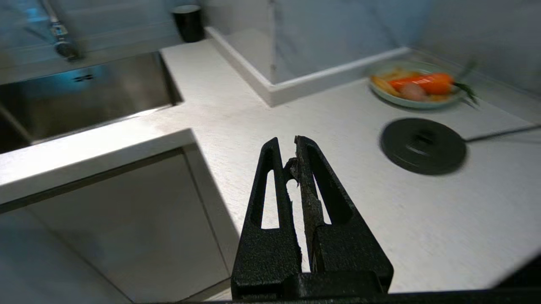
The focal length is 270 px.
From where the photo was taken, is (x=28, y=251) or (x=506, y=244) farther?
(x=28, y=251)

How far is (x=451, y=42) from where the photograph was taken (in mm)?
620

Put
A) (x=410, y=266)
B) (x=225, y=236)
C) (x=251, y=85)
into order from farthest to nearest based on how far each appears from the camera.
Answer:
1. (x=225, y=236)
2. (x=251, y=85)
3. (x=410, y=266)

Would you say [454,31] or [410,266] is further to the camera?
[454,31]

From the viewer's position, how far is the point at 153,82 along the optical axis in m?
0.943

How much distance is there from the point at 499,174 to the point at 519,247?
129 mm

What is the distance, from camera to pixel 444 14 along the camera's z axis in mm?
613

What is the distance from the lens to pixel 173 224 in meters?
0.737

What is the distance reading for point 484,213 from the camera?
1.225 feet

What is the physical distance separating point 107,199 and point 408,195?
0.595 metres

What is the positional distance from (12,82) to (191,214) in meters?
0.641

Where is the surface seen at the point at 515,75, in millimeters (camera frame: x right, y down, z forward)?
(489, -158, 539)

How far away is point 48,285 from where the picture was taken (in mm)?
677

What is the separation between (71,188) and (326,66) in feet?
1.953

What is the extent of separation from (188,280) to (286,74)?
0.786 m

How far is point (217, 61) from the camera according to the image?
2.562 feet

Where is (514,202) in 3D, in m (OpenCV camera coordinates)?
(0.347, 0.068, 0.385)

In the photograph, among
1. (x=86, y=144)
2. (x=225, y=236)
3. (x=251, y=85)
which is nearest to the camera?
(x=86, y=144)

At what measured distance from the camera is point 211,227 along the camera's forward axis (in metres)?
0.821

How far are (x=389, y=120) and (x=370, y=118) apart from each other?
0.121 feet

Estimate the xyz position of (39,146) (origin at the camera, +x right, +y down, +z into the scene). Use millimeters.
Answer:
(-461, -17, 535)

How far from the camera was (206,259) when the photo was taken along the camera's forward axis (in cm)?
91.4

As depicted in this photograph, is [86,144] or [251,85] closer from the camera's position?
[86,144]
